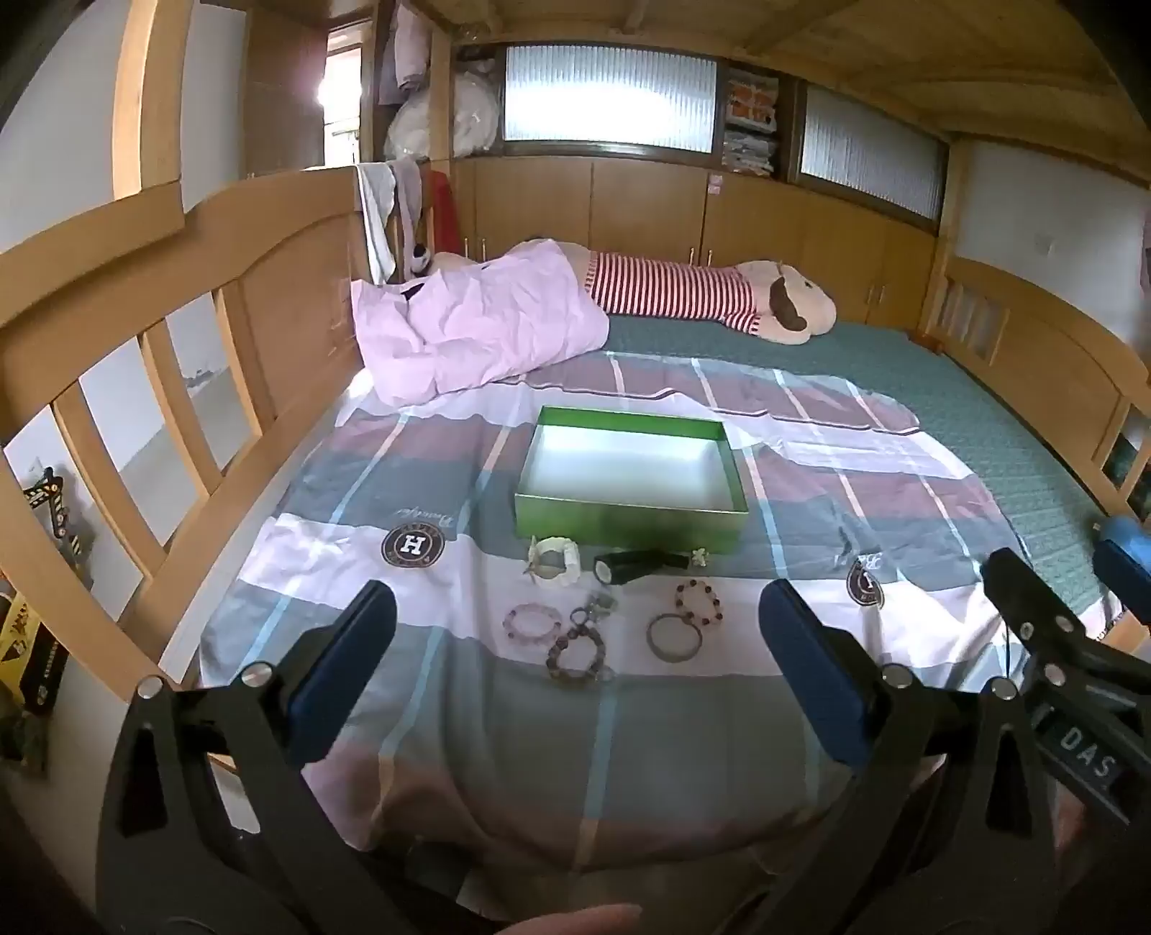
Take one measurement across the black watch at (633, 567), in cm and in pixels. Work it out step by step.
True size: about 11.6 cm
Edge pixels: (592, 570), (690, 563)
Size in the image = sqrt((690 - 592)^2 + (570 - 563)^2) = 98 px
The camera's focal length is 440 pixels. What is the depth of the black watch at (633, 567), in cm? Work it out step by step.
Depth = focal length * true size / size in the image = 440 * 11.6 / 98 = 52.1 cm
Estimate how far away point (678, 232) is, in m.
1.319
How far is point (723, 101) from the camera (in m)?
1.084
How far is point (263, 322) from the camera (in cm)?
50.5
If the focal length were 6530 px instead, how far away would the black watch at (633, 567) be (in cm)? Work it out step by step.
Depth = focal length * true size / size in the image = 6530 * 11.6 / 98 = 772.9 cm
